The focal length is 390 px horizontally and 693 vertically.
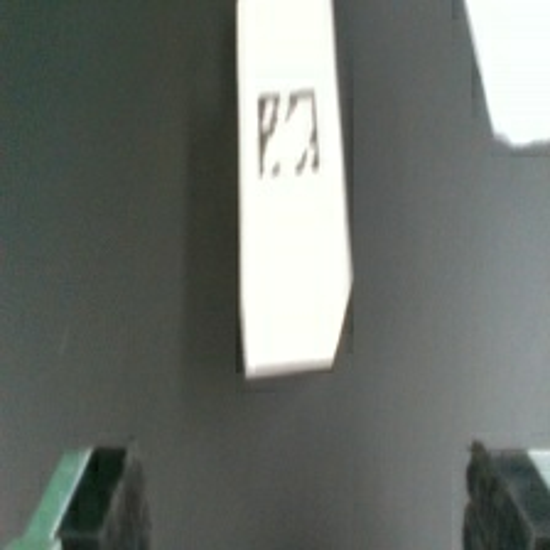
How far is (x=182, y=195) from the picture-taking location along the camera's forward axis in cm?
15.2

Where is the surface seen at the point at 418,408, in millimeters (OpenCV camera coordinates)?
(48, 27, 134)

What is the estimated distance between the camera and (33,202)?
0.504 feet

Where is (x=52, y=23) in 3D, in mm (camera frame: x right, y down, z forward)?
(-101, -62, 174)

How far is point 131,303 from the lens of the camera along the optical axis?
0.471 feet

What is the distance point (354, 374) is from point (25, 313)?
120 millimetres

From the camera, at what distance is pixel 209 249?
0.486 ft

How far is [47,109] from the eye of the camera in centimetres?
16.3

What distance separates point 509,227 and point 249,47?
0.11 m

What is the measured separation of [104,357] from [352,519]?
0.09 metres

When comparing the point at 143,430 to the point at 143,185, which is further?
the point at 143,185

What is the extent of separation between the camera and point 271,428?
133 mm

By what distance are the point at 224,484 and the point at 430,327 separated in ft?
0.26

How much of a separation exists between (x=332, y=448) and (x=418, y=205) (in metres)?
0.06

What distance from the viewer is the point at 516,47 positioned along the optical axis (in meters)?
0.17

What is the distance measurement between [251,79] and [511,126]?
0.361 feet

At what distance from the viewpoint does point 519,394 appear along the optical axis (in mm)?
135

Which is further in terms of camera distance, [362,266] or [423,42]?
[423,42]

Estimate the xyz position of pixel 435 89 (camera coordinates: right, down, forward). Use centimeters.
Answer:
(6.5, -4.2, 16.2)

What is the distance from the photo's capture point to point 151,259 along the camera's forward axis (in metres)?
0.15
